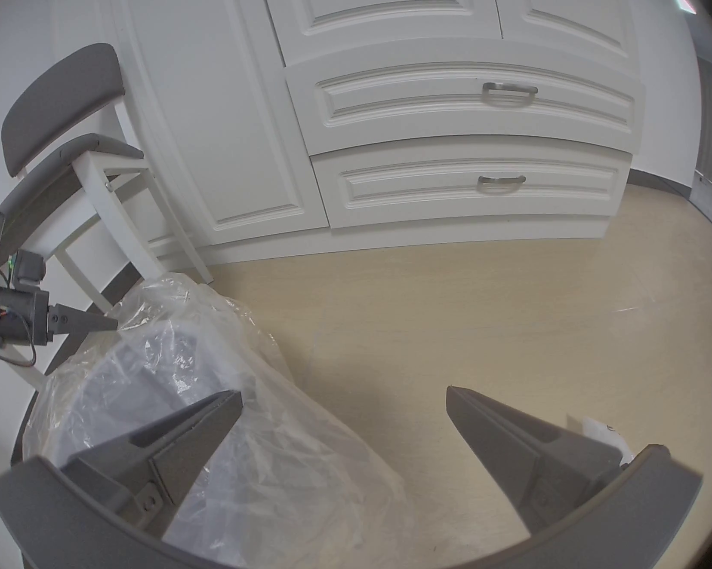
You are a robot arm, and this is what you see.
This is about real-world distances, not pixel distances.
Could you work out the distance between the spot at (462, 218) and the spot at (398, 383)?
=> That's roughly 396 mm.
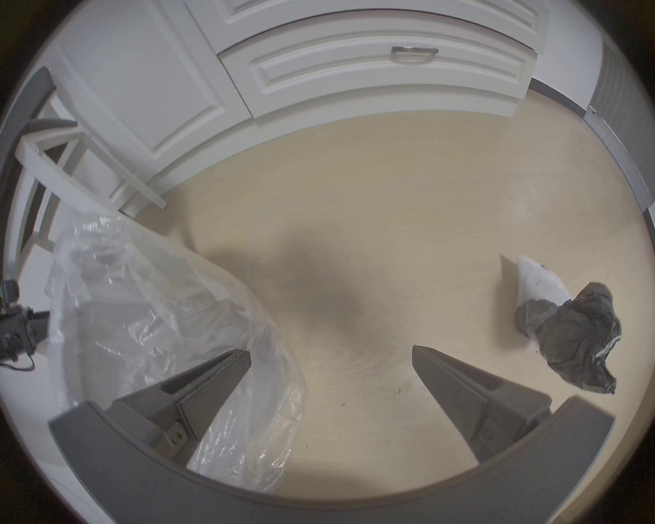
Could you work out the distance between the spot at (362, 161) and the spot at (474, 182)?
=> That's roughly 224 mm.
